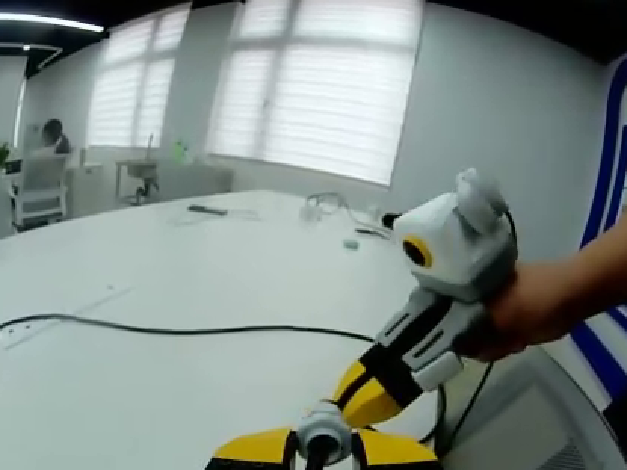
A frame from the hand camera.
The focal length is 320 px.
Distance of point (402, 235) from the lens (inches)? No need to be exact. 9in.
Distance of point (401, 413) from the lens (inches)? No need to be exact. 14in.
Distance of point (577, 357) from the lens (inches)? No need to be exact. 55in.
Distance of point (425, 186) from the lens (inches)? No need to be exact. 90in.
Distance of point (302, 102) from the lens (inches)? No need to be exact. 103in.
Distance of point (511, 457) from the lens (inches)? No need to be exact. 9in.
